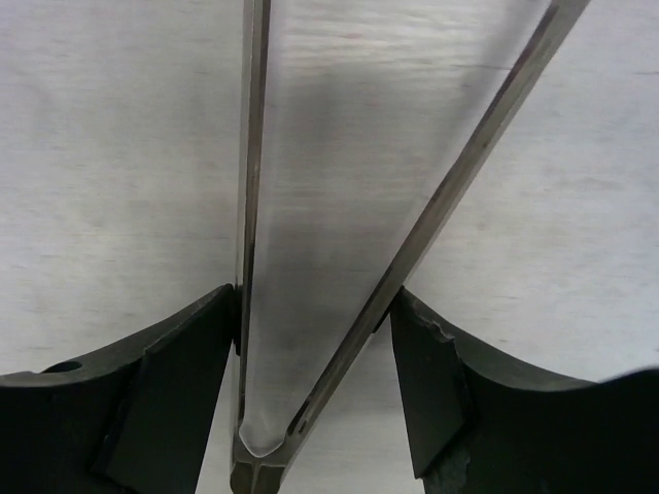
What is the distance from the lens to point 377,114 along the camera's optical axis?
5.26 inches

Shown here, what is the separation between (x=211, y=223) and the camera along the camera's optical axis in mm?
149

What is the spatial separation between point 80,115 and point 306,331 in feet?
0.37

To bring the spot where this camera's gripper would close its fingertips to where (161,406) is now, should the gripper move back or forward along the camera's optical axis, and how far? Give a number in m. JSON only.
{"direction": "back", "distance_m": 0.064}

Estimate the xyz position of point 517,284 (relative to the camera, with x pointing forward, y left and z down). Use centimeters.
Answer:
(15.3, -7.1, 1.2)

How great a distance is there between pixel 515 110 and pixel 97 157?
5.68 inches

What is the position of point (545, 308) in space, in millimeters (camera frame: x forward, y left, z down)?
(156, -84, 21)

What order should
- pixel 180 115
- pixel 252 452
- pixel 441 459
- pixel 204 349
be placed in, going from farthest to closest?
pixel 252 452 > pixel 180 115 > pixel 204 349 > pixel 441 459

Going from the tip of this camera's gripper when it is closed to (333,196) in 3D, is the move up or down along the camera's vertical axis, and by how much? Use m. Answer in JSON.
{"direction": "up", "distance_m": 0.037}

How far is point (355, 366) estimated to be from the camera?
16.8 cm

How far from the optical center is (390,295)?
0.512 ft

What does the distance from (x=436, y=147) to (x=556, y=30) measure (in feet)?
0.16

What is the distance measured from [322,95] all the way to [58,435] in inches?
4.51

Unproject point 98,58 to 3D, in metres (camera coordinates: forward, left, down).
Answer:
(0.130, 0.076, -0.064)

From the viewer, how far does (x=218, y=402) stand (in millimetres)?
177

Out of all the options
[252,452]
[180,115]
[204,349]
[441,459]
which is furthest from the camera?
[252,452]

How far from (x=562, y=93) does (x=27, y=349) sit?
0.751ft

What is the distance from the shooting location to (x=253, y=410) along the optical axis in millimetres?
178

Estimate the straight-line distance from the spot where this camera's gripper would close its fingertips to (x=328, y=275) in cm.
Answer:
1.1

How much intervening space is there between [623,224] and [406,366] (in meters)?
0.10

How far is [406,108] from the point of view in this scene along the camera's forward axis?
0.13 meters

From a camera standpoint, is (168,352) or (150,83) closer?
(168,352)

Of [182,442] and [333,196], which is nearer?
[182,442]

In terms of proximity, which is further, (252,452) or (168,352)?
(252,452)

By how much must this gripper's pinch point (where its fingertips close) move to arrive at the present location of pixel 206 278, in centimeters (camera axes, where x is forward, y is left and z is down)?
(0.7, 4.2, -0.7)

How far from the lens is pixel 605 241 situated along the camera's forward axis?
14.6 centimetres

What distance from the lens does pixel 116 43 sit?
128 millimetres
